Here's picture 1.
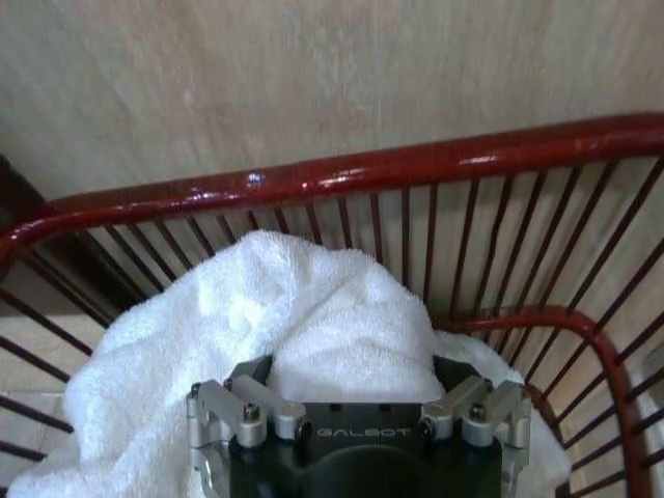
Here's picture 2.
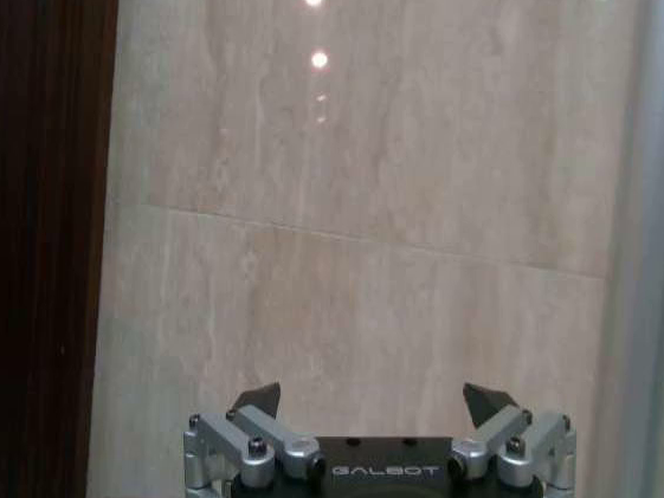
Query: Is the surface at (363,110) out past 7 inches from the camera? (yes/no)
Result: yes
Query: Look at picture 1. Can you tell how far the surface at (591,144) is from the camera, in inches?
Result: 7.6 inches
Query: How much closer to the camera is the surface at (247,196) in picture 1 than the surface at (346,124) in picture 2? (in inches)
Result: 5.9 inches
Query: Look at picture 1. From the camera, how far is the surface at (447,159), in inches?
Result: 8.1 inches
